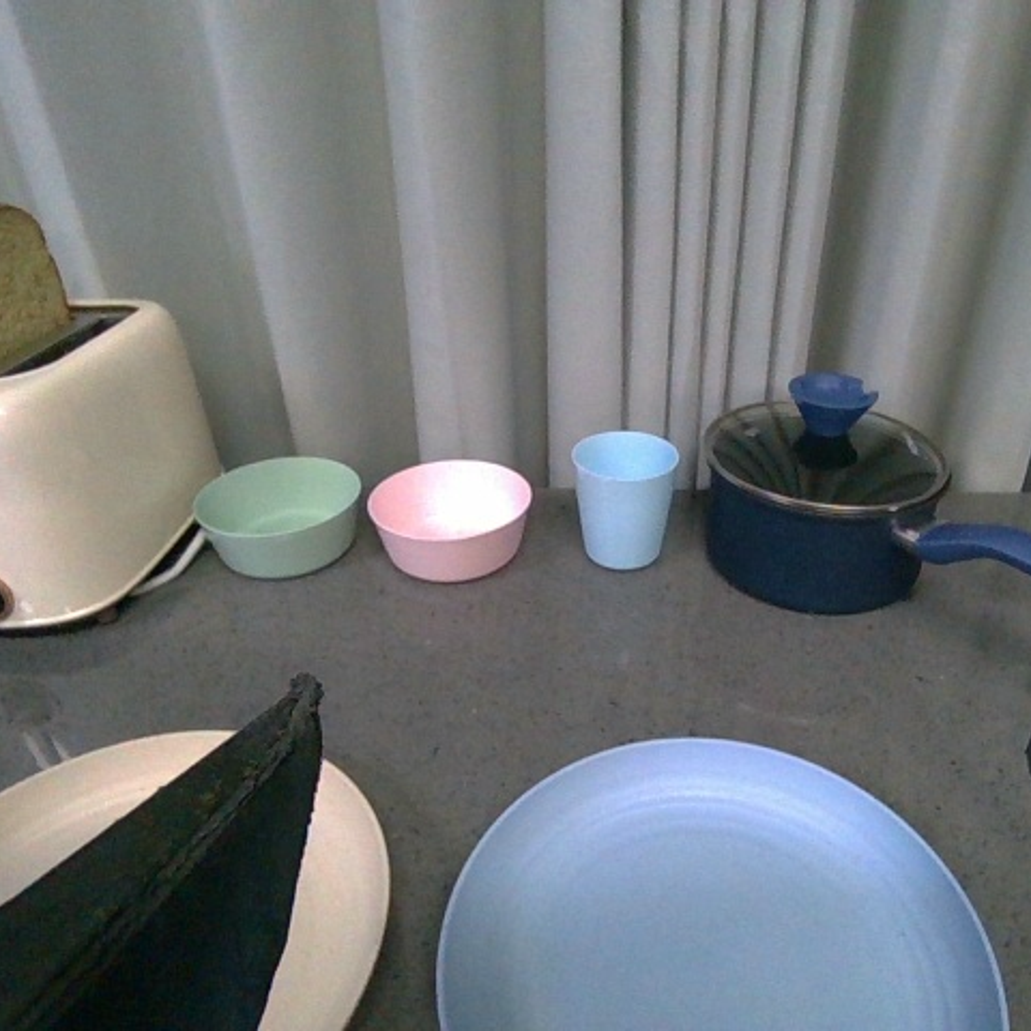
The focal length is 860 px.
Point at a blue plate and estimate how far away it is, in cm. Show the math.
Position in the image: (718, 890)
Opposite edges: (456, 883), (959, 883)
Size in the image = 959 - 456 = 503 px
Real size ~ 21.6 cm
Depth = focal length * real size / size in the image = 860 * 21.6 / 503 = 36.9 cm
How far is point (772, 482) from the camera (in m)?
0.552
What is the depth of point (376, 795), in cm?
43.7
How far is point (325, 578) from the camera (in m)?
0.602
